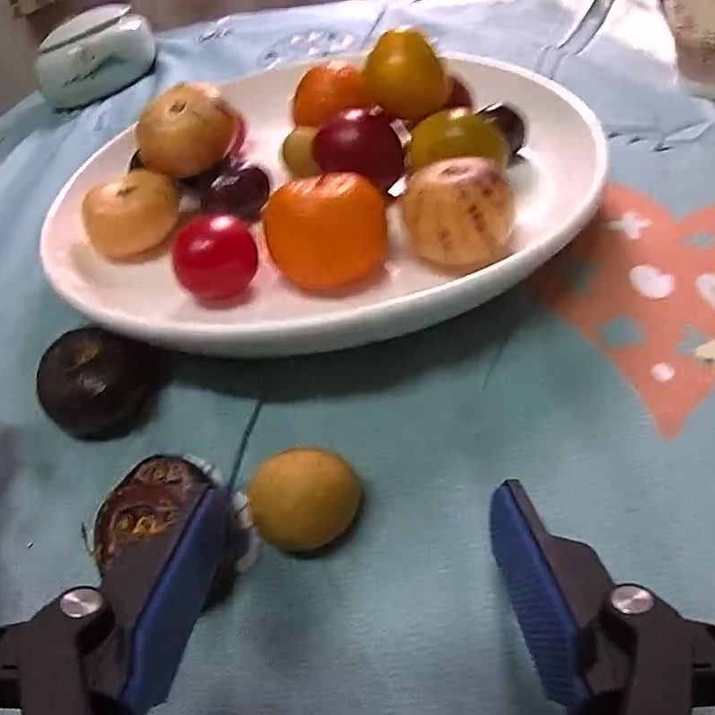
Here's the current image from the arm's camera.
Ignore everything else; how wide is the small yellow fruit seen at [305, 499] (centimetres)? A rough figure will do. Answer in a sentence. The physical width of the small yellow fruit seen at [305, 499] comes out to 3 cm.
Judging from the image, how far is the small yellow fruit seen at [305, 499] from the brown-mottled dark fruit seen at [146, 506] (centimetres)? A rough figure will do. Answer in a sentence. Measured point to point, the small yellow fruit seen at [305, 499] and the brown-mottled dark fruit seen at [146, 506] are 4 cm apart.
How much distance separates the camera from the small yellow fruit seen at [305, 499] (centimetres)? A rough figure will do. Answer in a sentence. The distance from the camera to the small yellow fruit seen at [305, 499] comes out to 13 cm.
